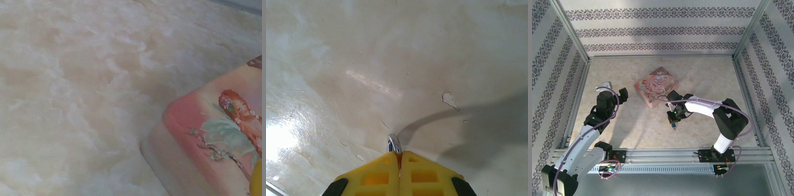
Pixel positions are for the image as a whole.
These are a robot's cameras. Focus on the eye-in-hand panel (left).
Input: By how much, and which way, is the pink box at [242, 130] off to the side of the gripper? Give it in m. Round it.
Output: Right 0.13 metres.
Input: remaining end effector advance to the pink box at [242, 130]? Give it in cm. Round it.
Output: 15 centimetres.
